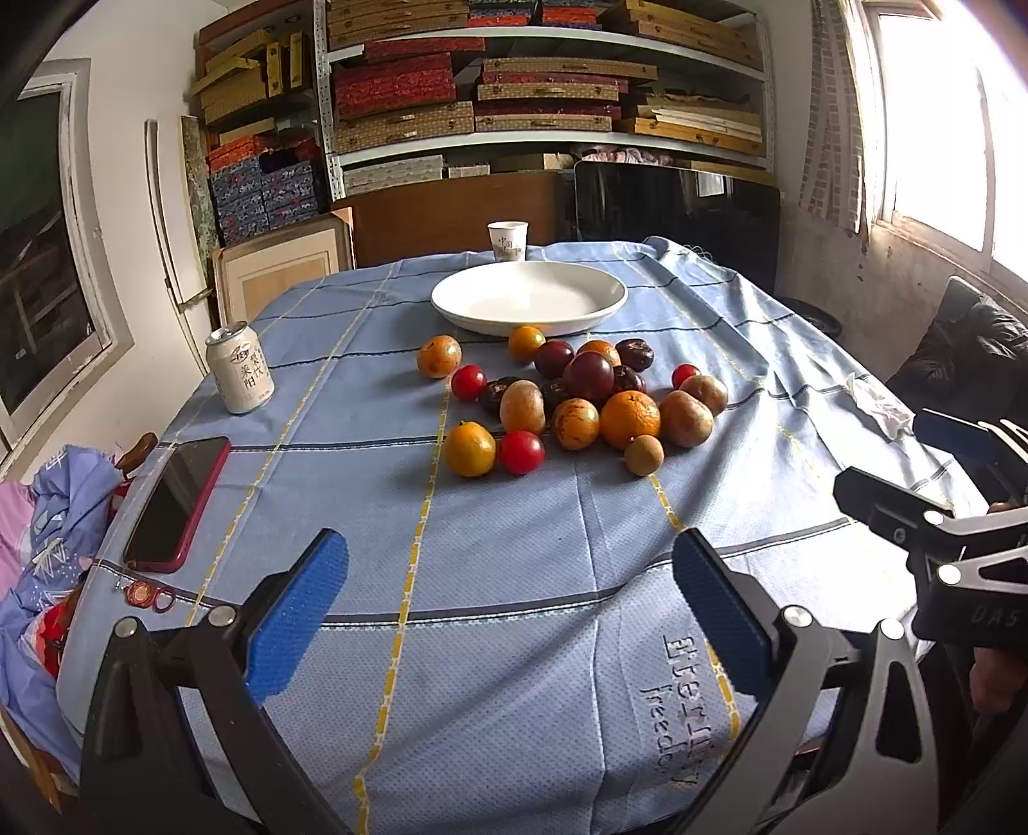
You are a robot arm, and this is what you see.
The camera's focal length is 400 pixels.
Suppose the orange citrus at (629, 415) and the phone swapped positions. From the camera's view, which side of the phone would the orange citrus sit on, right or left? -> left
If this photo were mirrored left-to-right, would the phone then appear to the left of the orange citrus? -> no
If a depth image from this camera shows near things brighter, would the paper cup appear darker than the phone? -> yes
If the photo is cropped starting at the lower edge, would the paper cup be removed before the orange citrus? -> no
